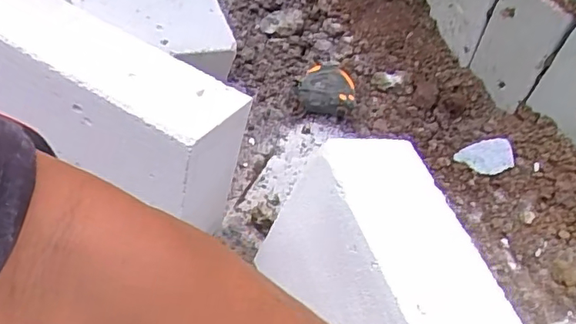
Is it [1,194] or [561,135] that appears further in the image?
[561,135]

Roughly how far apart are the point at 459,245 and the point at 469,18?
0.455 metres

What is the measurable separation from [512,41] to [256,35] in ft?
1.248

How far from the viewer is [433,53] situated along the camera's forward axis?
83.5cm

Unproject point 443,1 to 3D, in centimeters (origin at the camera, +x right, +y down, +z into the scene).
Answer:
(22.9, -23.7, 81.0)

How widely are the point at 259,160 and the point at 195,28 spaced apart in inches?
7.52

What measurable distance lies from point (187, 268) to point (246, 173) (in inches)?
20.31

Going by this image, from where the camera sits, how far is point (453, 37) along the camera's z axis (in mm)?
830

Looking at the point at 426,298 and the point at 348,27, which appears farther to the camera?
the point at 348,27

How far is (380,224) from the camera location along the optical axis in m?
0.421

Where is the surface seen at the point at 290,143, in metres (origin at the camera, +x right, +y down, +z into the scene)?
(0.004, -0.025, 0.749)

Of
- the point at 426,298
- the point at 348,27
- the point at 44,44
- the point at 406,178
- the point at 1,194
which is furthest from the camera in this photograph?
the point at 348,27

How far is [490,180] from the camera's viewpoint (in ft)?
2.337

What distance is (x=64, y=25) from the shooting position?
0.570 m

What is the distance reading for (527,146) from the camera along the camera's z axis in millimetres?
731

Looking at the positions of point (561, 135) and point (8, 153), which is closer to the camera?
point (8, 153)

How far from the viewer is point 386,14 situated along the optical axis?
86.4cm

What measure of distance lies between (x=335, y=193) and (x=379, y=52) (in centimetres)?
45.0

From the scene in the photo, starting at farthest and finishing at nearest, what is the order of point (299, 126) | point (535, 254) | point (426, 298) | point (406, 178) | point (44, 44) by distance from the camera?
point (299, 126) → point (535, 254) → point (44, 44) → point (406, 178) → point (426, 298)

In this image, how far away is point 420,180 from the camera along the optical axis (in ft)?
1.554

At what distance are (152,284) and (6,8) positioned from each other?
50.6 cm

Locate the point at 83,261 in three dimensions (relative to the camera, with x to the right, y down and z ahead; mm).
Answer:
(-67, 32, 179)

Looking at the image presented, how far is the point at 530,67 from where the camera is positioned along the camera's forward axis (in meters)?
0.732
